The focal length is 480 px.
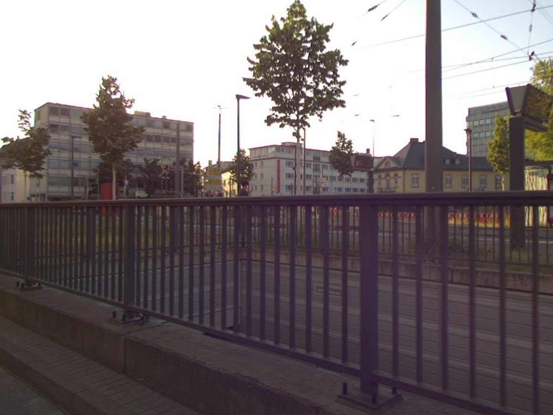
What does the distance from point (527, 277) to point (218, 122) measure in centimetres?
5900

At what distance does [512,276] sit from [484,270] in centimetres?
44

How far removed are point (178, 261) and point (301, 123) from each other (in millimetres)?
4496

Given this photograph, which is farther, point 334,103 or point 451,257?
point 334,103

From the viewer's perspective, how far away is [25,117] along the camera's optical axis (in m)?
26.2

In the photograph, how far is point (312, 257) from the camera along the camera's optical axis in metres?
9.57

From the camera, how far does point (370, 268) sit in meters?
8.41

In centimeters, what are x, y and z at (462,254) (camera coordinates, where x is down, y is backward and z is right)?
(87, -877, 352)

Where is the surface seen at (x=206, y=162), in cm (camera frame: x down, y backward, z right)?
(-549, -6010, -864)

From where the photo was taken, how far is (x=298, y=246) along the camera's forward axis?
10.8 m

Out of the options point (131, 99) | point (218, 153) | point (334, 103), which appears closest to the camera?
point (334, 103)

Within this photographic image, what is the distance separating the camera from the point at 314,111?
38.1ft

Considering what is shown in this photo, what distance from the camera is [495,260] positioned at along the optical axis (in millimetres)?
6988

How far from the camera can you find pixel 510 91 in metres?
9.59

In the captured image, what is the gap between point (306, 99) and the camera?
1169 centimetres

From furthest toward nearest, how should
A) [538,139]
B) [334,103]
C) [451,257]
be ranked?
[538,139] → [334,103] → [451,257]

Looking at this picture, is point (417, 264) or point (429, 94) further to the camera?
point (429, 94)

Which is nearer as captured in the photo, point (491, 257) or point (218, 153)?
point (491, 257)

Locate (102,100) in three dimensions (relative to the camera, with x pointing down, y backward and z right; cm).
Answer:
(-400, -1877, -667)

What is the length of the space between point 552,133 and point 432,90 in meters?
51.2

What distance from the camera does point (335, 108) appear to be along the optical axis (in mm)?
12504

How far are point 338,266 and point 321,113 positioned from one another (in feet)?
16.0

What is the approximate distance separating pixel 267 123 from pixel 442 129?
14.0ft
